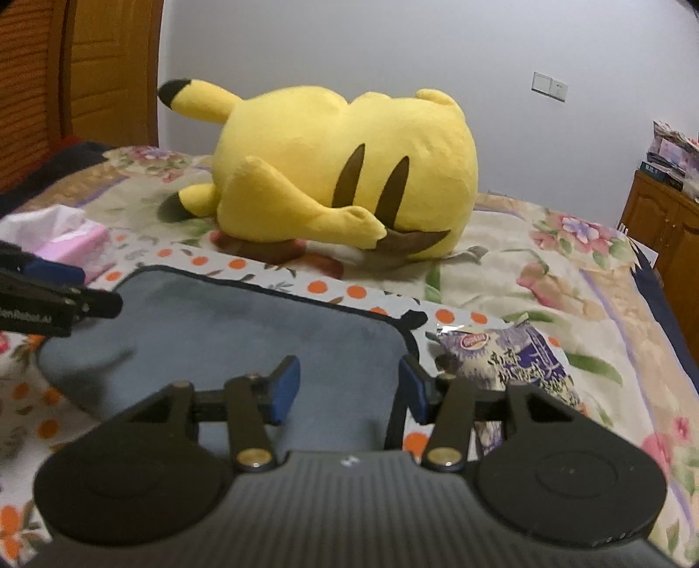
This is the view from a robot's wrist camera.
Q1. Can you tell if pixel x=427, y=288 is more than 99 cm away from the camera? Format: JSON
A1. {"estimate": false}

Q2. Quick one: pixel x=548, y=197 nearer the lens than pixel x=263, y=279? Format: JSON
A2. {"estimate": false}

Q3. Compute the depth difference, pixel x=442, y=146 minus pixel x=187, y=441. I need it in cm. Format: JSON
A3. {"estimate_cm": 29.4}

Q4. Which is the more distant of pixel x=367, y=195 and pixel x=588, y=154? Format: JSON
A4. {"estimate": "pixel x=588, y=154"}

